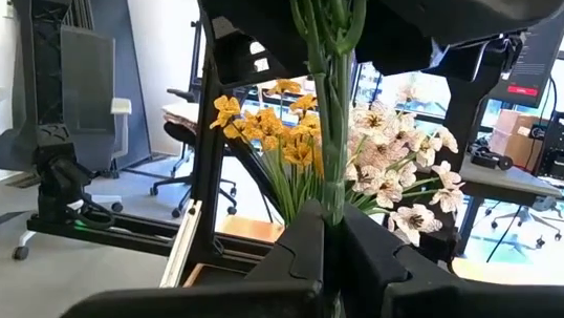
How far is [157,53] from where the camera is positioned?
9.856 feet

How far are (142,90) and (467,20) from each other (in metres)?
3.36

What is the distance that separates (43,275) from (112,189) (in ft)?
3.46

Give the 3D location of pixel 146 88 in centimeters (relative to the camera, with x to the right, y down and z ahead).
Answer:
(-119.8, -62.5, 310.1)

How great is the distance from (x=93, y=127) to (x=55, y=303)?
1.00 metres

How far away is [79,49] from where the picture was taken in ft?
6.84

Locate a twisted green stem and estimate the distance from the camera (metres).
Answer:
[329,195], 0.096 metres

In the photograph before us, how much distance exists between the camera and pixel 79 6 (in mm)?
2450

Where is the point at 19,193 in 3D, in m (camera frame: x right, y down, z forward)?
(-1.774, 0.234, 2.418)

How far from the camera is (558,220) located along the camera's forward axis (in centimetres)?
304.0

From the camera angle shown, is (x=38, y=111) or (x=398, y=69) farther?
(x=38, y=111)

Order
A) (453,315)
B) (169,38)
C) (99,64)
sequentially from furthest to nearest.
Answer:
(169,38) > (99,64) > (453,315)

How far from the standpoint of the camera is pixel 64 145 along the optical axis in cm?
54.3

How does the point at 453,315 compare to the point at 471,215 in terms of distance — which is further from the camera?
the point at 471,215

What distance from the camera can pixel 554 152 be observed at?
72.50 inches

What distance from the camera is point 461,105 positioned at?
0.43 meters

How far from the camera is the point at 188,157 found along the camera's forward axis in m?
3.17

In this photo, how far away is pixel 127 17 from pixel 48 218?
285.2cm
